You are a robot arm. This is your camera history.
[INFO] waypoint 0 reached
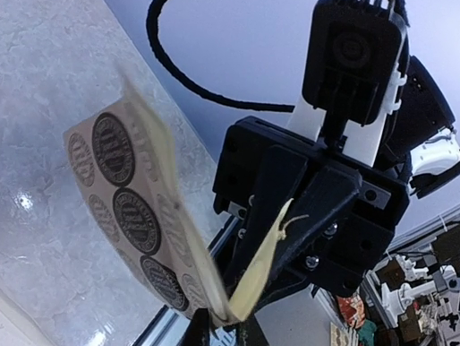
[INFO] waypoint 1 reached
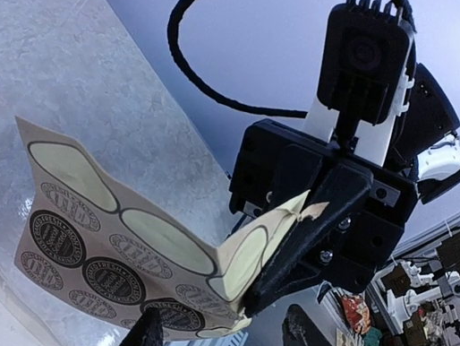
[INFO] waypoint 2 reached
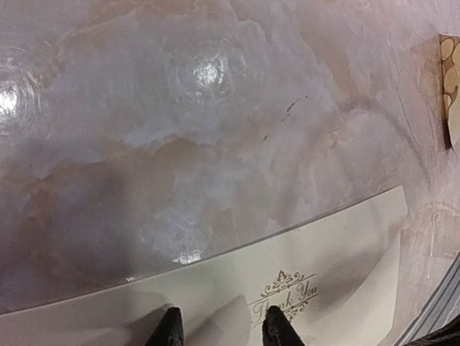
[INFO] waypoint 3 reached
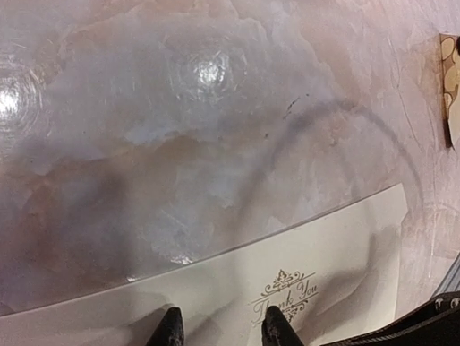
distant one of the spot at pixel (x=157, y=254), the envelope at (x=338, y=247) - The envelope at (x=338, y=247).
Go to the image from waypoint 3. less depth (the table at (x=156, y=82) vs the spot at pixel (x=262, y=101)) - The table at (x=156, y=82).
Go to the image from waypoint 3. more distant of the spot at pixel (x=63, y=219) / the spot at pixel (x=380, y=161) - The spot at pixel (x=380, y=161).
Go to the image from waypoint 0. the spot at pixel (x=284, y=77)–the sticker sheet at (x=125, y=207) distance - 59.8 centimeters.
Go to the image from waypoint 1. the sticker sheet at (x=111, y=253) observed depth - 9.9 centimeters.
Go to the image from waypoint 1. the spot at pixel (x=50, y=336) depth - 25.5 centimeters.
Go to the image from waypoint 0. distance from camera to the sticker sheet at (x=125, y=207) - 11.0 centimeters.
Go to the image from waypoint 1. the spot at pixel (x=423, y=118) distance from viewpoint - 19.2 centimeters.
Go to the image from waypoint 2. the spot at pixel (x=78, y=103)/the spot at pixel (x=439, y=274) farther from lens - The spot at pixel (x=439, y=274).
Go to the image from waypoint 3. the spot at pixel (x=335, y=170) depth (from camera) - 14.5 centimeters.
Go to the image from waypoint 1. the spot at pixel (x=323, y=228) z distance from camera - 11.6 centimeters.
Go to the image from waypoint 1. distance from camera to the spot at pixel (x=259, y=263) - 9.7 centimeters.
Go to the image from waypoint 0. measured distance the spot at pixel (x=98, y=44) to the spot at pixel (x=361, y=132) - 55.9 centimeters.
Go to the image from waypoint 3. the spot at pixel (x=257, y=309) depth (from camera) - 11.9 centimeters.
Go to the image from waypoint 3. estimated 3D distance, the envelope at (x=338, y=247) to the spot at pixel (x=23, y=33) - 15.6 centimeters.
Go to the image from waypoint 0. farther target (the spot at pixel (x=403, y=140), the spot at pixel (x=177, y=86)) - The spot at pixel (x=177, y=86).
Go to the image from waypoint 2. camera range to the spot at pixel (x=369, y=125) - 16.5 centimeters.
